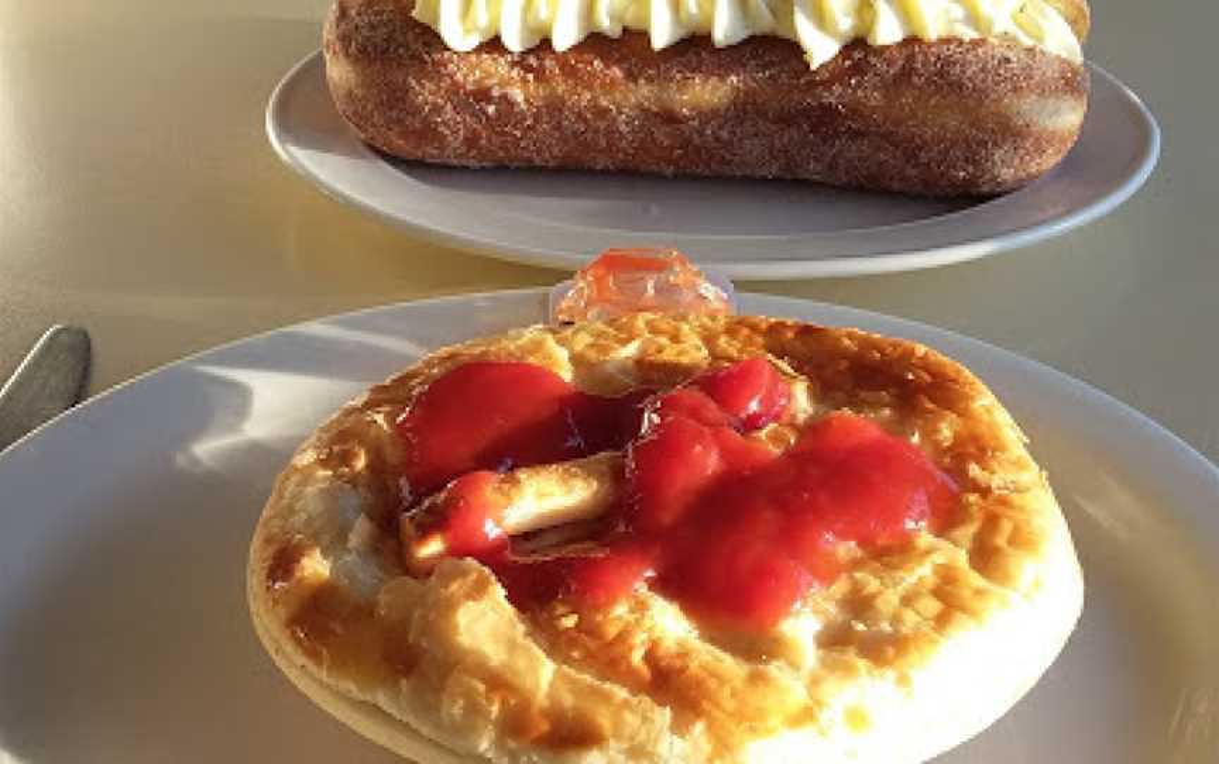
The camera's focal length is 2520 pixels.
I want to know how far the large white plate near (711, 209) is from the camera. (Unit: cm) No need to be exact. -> 54 cm from the camera.
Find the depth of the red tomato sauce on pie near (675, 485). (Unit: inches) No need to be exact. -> 14 in from the camera.
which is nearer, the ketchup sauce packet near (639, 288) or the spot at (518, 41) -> The ketchup sauce packet near (639, 288) is closer to the camera.
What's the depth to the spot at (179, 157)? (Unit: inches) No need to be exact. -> 22 in.
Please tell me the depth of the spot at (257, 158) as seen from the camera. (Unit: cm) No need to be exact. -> Close to 56 cm.
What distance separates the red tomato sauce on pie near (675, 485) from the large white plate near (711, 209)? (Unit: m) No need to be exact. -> Somewhere around 0.18 m.
